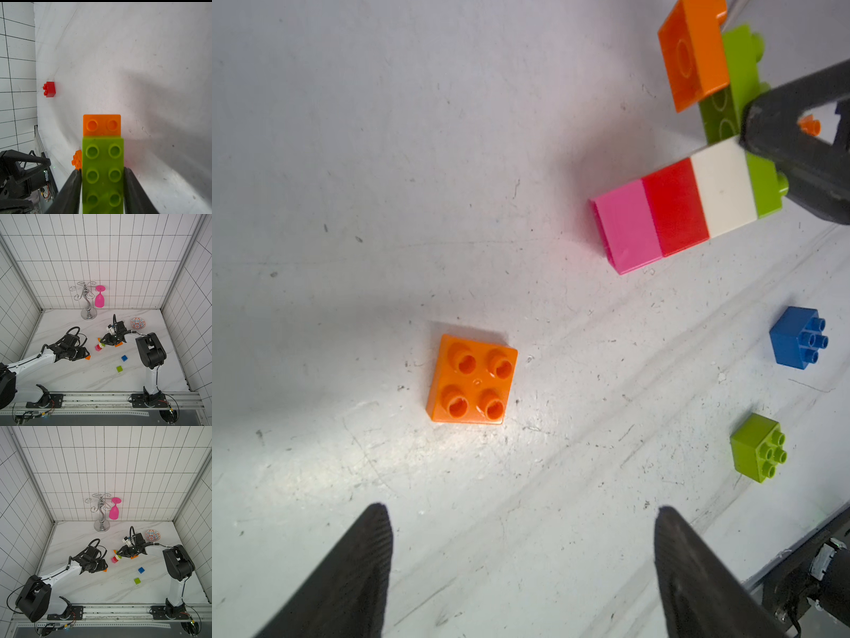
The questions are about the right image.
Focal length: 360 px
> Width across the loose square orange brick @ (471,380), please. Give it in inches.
1.3
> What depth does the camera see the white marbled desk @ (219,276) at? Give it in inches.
4.2
